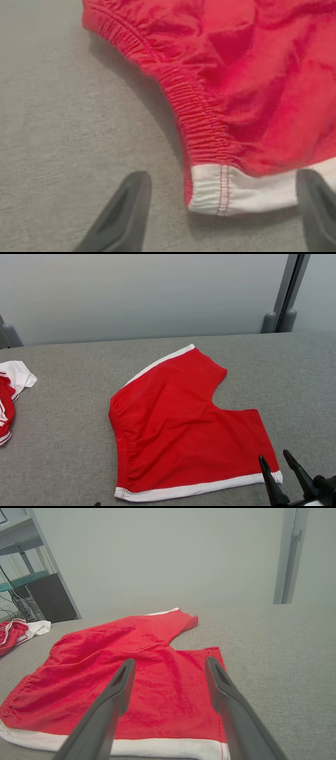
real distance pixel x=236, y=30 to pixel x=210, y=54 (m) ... 0.040
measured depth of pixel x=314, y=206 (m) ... 0.082
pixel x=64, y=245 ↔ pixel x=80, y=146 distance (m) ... 0.059
